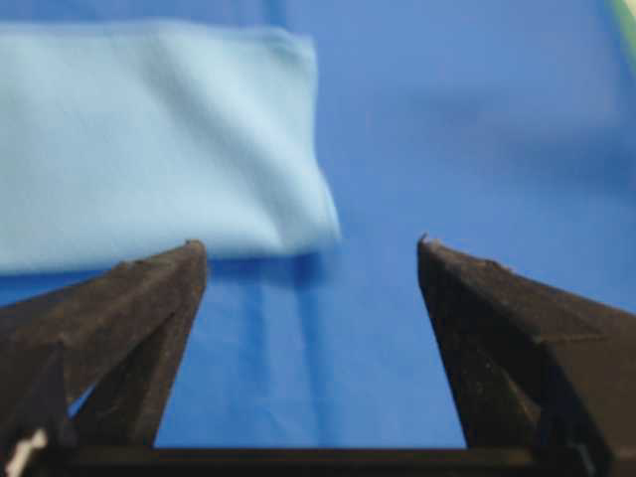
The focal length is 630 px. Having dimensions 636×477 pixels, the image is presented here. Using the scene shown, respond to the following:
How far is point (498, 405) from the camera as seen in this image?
0.12m

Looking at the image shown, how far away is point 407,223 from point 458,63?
0.12m

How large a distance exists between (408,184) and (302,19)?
131 mm

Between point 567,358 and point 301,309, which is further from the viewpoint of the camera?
point 301,309

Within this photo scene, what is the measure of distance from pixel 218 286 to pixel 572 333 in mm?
270

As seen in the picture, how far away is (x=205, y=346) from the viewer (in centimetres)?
33.1

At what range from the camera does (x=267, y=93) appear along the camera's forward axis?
37.6cm

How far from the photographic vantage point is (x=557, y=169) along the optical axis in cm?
40.0

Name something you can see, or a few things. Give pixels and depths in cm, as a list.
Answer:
- towel (149, 138): 34.8 cm

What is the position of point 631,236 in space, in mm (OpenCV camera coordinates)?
(200, 1, 387)

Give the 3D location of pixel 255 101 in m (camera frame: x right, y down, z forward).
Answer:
(-0.030, -0.077, 0.368)

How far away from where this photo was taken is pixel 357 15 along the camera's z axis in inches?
16.48

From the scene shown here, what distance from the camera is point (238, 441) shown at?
0.31 meters

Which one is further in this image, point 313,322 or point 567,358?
point 313,322

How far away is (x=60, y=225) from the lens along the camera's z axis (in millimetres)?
325

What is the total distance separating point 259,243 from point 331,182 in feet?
0.20

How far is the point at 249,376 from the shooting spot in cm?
32.7
